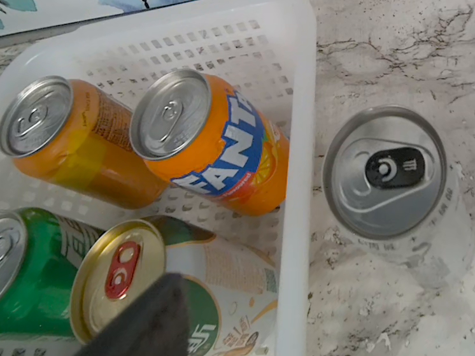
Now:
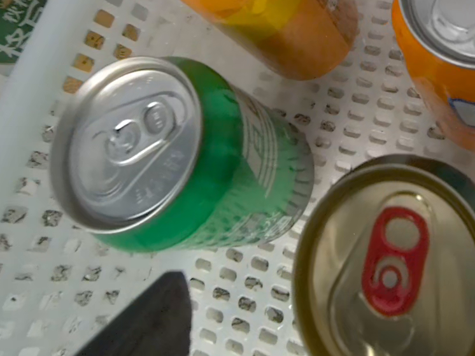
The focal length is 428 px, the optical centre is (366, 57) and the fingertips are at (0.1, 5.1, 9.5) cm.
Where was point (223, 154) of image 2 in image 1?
[45, 258]
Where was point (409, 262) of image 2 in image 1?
[128, 267]
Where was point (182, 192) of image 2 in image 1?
[12, 285]
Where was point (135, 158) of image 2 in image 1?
out of view
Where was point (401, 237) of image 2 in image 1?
[125, 256]
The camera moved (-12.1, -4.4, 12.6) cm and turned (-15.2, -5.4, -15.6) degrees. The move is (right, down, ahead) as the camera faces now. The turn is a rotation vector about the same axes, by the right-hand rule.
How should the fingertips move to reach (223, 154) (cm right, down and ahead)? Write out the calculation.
In image 1: (45, 258)
Lens distortion: small
Corrected for the turn = (45, 258) rotated by (15.2, 5.4, 15.6) degrees = (97, 50)
Disparity in x = 97 − 223 = -126 px
Pixels from centre = 97 − 366 = -269 px
Depth = (focal length × move right − pixels from centre × move ahead) ÷ disparity = (428 × (-12.1) − (-269) × 12.6) ÷ (-126) = (-5178.8 − (-3389.4)) ÷ (-126) = -1789.4 ÷ (-126) = 14.2 cm
Right of the camera ≈ -4.8 cm
Down from the camera ≈ 3.0 cm
Offset = (right, down, depth) − fingertips = (-4.8, 3.0, 14.2) − (0.1, 5.1, 9.5) = (-4.9, -2.1, 4.7) cm
If I closed now, would that point be between the fingertips? no
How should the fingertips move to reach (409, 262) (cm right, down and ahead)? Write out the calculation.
In image 1: (128, 267)
Lens distortion: small
Corrected for the turn = (128, 267) rotated by (15.2, 5.4, 15.6) degrees = (164, 78)
Disparity in x = 164 − 409 = -245 px
Pixels from centre = 164 − 366 = -202 px
Depth = (focal length × move right − pixels from centre × move ahead) ÷ disparity = (428 × (-12.1) − (-202) × 12.6) ÷ (-245) = (-5178.8 − (-2545.2)) ÷ (-245) = -2633.6 ÷ (-245) = 10.7 cm
Right of the camera ≈ 1.1 cm
Down from the camera ≈ 4.8 cm
Offset = (right, down, depth) − fingertips = (1.1, 4.8, 10.7) − (0.1, 5.1, 9.5) = (1.0, -0.3, 1.2) cm
If I closed now, would that point be between the fingertips? maybe
